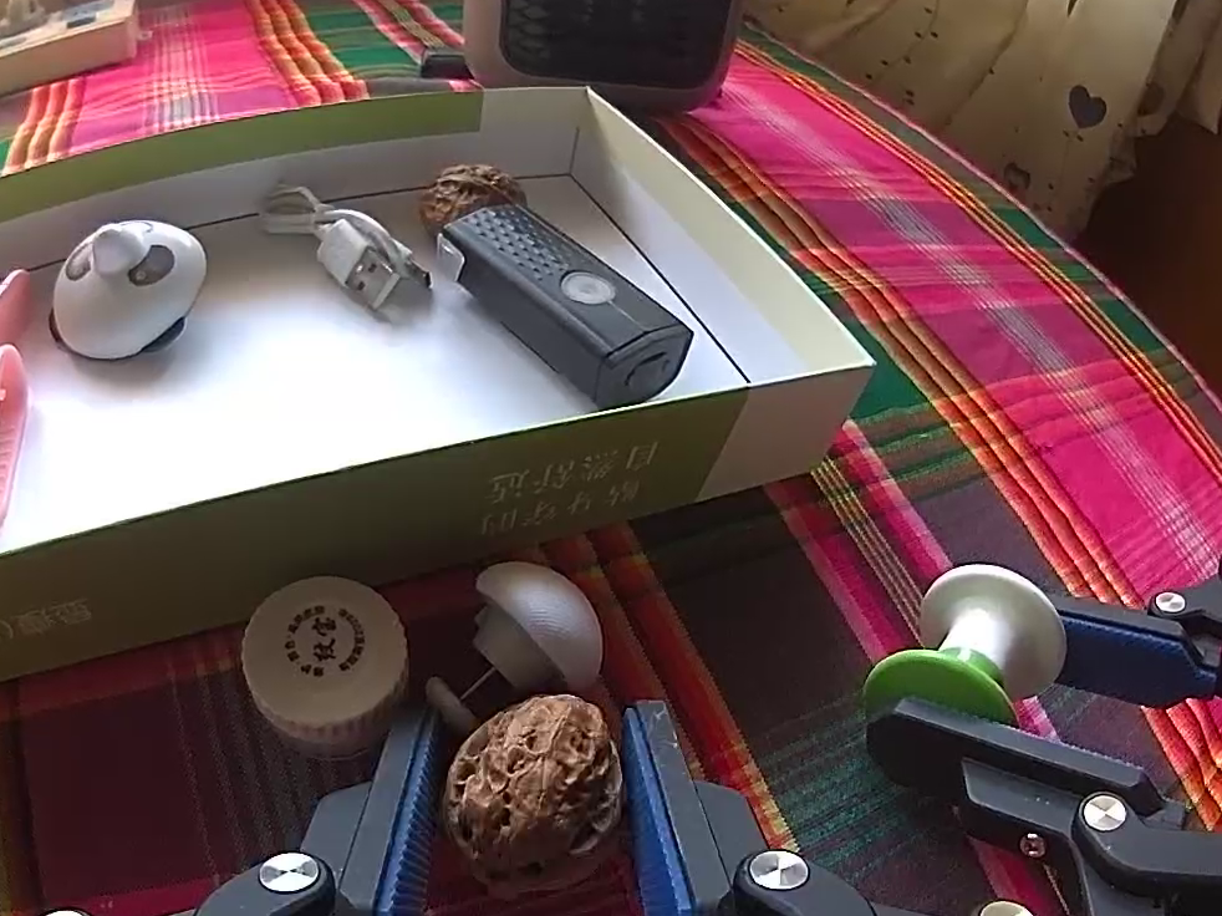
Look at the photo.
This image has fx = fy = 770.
Operator: If something is placed just right of the brown walnut at (x=538, y=782) in the picture, is it on the side of the brown walnut at (x=538, y=782) that faces the white round gadget at (x=324, y=647)?
(a) no
(b) yes
Robot: a
Operator: Turning the photo upside down by spinning it 180 degrees, on which side would the green-and-white box at (x=310, y=433) appear, left or right?
(a) left
(b) right
Robot: b
Operator: Would nudging the white round gadget at (x=324, y=647) rightward in the camera's view give it more room from the brown walnut at (x=538, y=782)?
(a) no
(b) yes
Robot: a
Operator: If this photo were placed immediately to the left of another photo, would the green-and-white box at (x=310, y=433) be closer to the join than to this photo's outer edge?
(a) no
(b) yes
Robot: a
Operator: Scanning the photo bottom row first and moving up, which gets encountered earlier, the black remote at (x=565, y=304) or the brown walnut at (x=538, y=782)?
(a) the brown walnut
(b) the black remote
Robot: a
